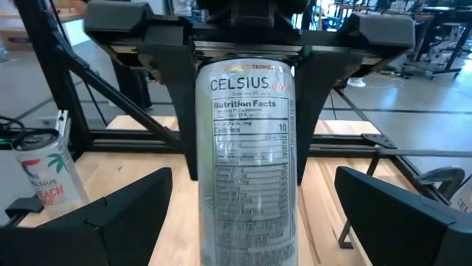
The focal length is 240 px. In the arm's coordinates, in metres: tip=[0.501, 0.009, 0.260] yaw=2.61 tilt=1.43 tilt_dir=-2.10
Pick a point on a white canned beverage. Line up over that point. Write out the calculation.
White canned beverage: at (246, 140)
Spot straight below the gripper: (254, 191)
Offset right in the picture ≈ -0.005 m
Offset up in the picture ≈ 0.012 m
Picture right, in the arm's axes = (cos(yaw), sin(yaw)) = (cos(2.61), sin(2.61)) = (-0.862, 0.507)
Picture up, in the arm's axes = (-sin(yaw), cos(yaw)) = (-0.507, -0.862)
Move = offset right × picture right + offset up × picture up = -0.005 × (-0.862, 0.507) + 0.012 × (-0.507, -0.862) = (-0.002, -0.013) m
Target = tip + move = (0.501, 0.009) + (-0.002, -0.013) = (0.499, -0.004) m
Distance to move = √((-0.002)² + (-0.013)²) = 0.013 m
Lined up before moving (within 0.02 m)? 0.013 < 0.02, so yes
